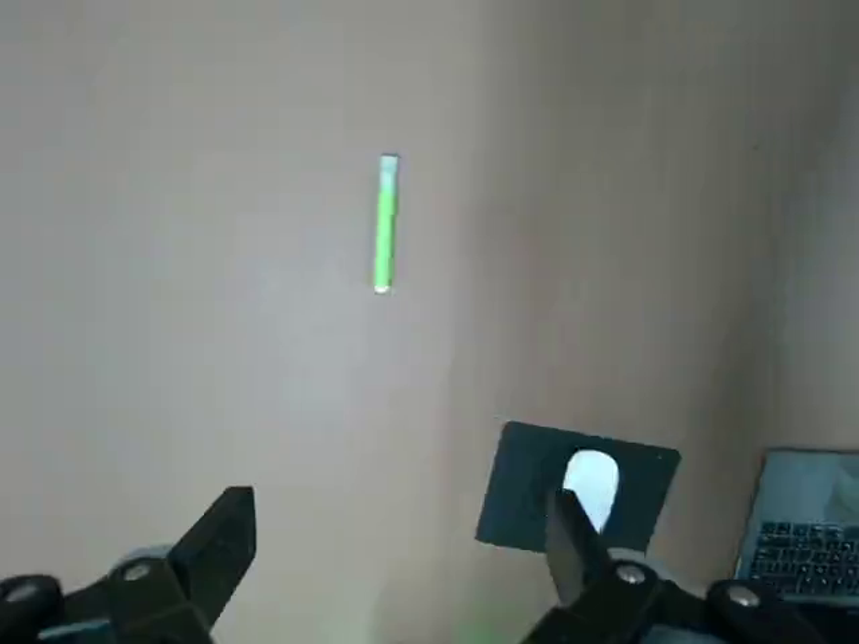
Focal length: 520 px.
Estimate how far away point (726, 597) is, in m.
0.09
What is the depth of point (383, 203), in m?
0.51
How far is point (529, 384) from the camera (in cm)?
56.7
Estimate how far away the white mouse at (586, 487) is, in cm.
61.8
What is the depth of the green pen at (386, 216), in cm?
50.9
